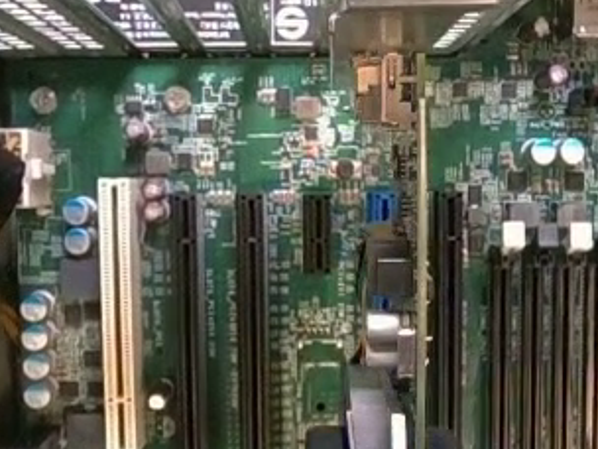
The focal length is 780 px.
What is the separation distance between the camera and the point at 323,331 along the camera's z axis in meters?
0.251

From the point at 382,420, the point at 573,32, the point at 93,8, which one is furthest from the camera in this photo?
the point at 573,32

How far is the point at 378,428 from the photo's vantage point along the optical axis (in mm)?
140

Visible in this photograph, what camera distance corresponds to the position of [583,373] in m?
0.248

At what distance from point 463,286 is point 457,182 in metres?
0.034

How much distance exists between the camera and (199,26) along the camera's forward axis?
0.692 feet

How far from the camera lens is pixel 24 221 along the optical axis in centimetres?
24.9

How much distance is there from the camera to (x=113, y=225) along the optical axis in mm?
237

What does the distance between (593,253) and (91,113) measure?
0.537ft

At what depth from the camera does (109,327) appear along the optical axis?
23.7 centimetres

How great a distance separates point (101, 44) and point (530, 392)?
0.562 feet

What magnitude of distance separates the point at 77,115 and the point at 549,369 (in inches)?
6.81

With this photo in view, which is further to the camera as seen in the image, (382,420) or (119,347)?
(119,347)

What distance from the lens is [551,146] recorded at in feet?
0.785

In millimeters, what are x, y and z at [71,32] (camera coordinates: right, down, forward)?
(-61, -52, 212)

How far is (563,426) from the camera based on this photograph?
24.7 cm

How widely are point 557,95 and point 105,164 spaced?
147 millimetres

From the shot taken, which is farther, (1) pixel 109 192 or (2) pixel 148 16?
(1) pixel 109 192

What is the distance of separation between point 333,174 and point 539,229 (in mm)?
66

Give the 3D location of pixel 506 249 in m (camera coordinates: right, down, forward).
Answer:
(0.063, 0.007, 0.232)

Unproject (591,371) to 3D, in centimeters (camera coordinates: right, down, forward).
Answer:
(9.5, 4.7, 24.6)

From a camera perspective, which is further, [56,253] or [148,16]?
[56,253]

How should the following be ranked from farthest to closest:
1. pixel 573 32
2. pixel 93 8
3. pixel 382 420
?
pixel 573 32
pixel 93 8
pixel 382 420
